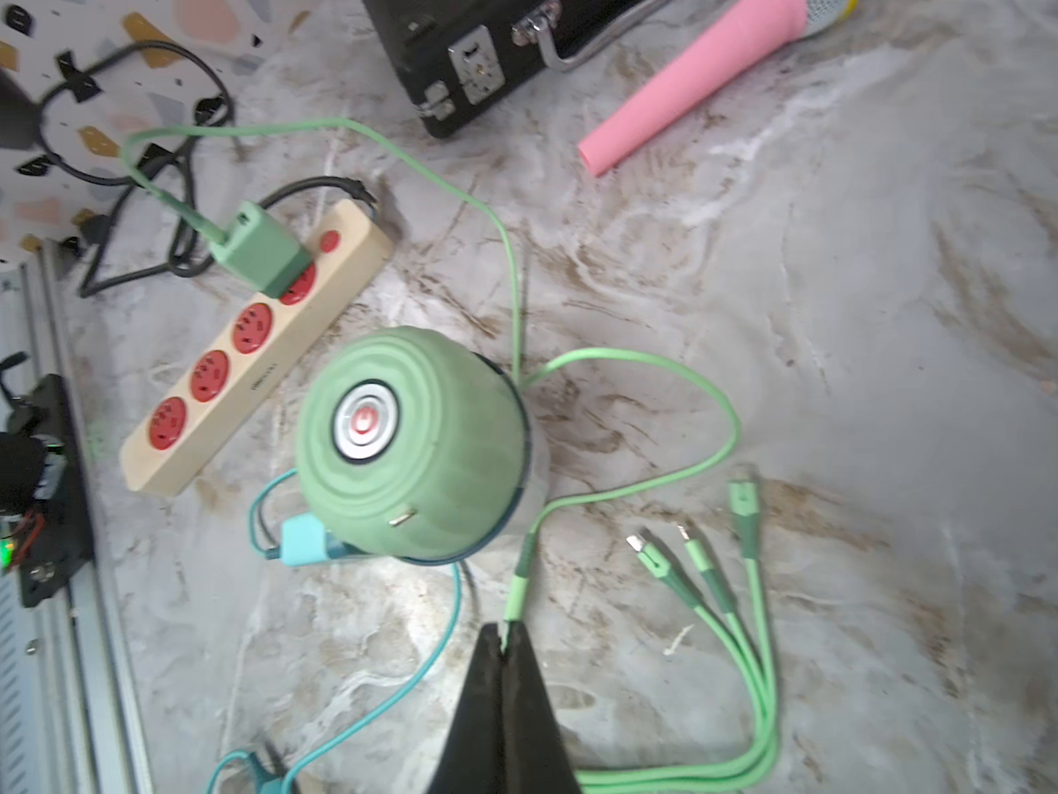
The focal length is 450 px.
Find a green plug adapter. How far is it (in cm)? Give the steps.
Pixel: (261, 252)
Edges: (240, 278), (283, 225)
Size in pixels = sqrt((283 - 240)**2 + (278 - 225)**2) = 68 px
Real size ~ 4.2 cm
Depth = focal length * real size / size in pixels = 450 * 4.2 / 68 = 27.8 cm
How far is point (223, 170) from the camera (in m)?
0.444
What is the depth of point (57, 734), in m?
0.311
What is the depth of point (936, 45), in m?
0.236
